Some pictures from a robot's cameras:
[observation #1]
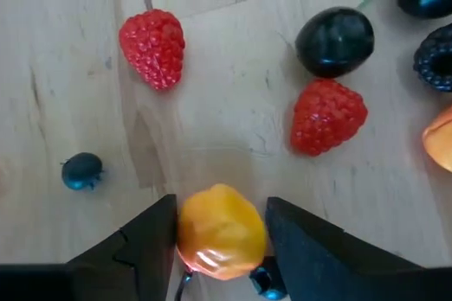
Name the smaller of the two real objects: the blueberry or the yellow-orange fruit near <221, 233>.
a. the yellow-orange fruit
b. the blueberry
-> b. the blueberry
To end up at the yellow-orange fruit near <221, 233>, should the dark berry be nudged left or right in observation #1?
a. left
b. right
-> a. left
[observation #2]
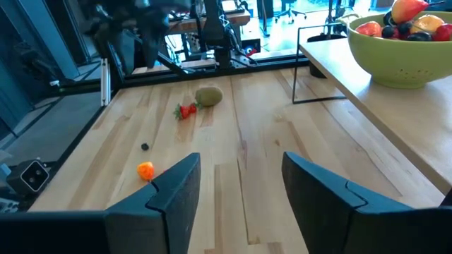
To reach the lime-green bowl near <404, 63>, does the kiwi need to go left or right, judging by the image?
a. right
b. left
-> a. right
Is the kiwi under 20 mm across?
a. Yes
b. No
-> b. No
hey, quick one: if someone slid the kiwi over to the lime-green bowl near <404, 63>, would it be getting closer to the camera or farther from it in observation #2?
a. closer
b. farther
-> a. closer
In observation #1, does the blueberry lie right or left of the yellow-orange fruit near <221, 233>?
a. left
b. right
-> a. left
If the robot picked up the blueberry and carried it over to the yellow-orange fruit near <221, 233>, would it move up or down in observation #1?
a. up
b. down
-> b. down
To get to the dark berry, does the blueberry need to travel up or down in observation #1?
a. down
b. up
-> b. up
